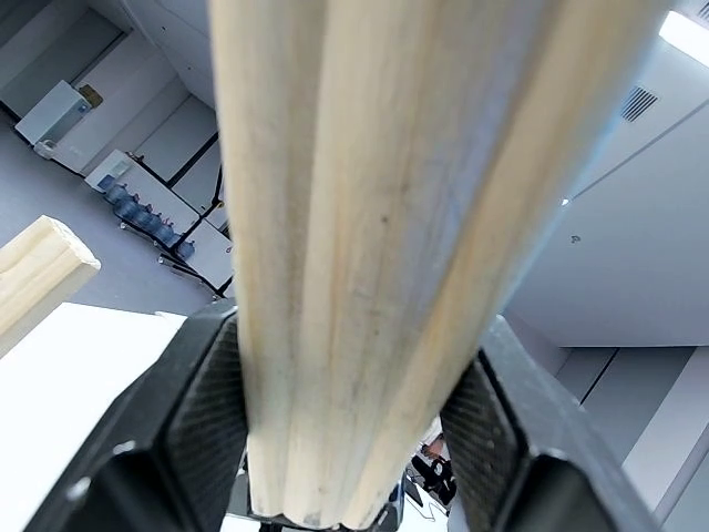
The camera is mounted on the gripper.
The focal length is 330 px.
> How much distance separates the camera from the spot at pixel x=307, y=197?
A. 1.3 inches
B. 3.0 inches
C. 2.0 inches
C.
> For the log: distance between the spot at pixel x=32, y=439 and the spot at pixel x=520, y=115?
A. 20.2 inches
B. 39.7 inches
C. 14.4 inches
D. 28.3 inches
A.
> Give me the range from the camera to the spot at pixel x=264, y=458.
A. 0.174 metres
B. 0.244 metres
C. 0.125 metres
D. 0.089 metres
D.
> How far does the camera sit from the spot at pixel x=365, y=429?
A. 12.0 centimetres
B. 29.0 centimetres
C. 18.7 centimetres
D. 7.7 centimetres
D.
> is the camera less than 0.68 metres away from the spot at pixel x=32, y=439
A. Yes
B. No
A.
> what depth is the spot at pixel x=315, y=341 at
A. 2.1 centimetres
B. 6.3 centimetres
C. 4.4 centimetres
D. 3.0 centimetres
B.
